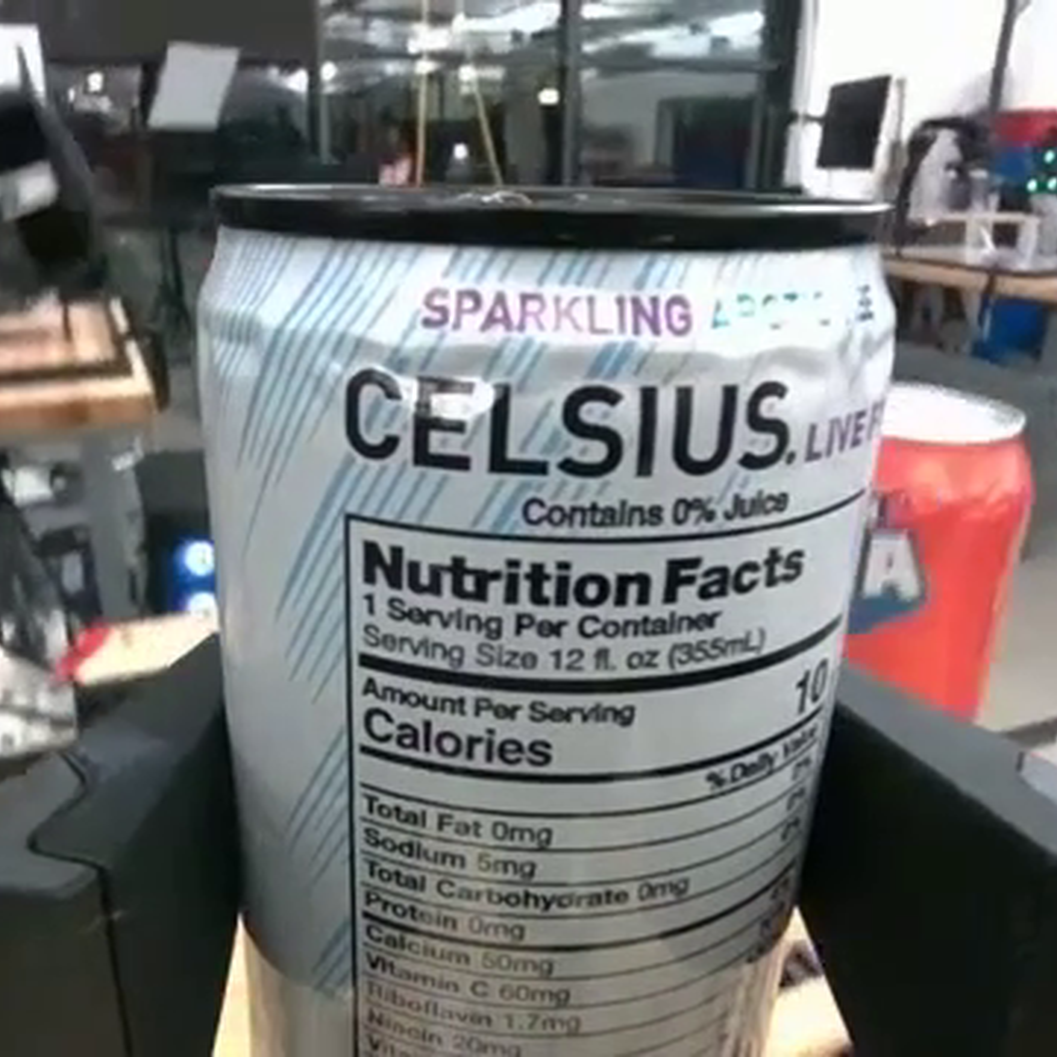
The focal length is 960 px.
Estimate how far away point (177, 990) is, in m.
0.075
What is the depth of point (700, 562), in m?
0.067
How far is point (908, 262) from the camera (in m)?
3.177
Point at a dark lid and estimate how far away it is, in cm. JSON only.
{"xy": [588, 218], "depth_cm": 6.1}
